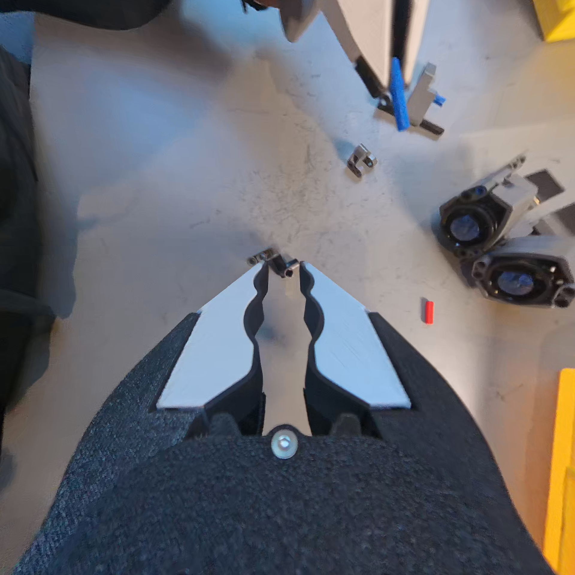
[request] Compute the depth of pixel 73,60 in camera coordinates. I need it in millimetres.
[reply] Close to 191 millimetres.
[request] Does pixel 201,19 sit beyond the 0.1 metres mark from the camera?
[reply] yes
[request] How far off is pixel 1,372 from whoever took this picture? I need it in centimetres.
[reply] Approximately 14.4 centimetres.
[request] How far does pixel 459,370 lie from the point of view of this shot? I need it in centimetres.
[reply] The depth is 16.8 centimetres.
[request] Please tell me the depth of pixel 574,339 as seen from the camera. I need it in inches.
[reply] Its depth is about 6.7 inches.
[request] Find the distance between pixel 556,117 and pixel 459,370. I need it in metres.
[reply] Straight line: 0.213 metres.
